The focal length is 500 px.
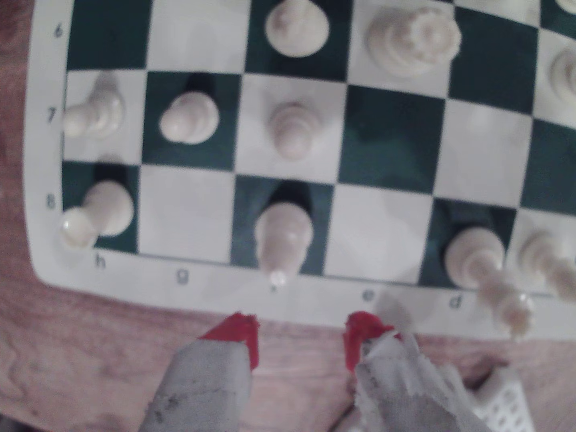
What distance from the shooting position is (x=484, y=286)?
15.1 cm

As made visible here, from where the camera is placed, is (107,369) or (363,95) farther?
(107,369)

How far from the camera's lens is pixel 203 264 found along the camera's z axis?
192 mm

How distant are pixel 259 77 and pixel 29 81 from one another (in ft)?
0.323

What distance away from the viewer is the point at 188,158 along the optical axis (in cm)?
18.0

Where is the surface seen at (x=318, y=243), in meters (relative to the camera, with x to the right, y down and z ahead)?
(0.011, 0.010, 0.187)

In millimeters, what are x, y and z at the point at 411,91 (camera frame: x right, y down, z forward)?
(44, -45, 169)

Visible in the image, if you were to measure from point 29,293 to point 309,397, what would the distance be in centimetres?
14.0

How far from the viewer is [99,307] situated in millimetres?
201

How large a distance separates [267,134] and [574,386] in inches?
7.85

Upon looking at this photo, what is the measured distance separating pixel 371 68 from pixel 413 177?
43 mm

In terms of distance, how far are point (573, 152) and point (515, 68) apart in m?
0.044

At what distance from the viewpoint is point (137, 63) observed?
6.67 inches

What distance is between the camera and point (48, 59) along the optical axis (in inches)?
6.65

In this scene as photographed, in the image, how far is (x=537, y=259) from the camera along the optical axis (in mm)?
176

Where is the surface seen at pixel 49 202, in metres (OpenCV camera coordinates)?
(-0.101, -0.006, 0.187)

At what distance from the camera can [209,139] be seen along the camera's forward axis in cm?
17.7

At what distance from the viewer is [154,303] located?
19.7 cm

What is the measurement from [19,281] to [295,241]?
13.8 cm
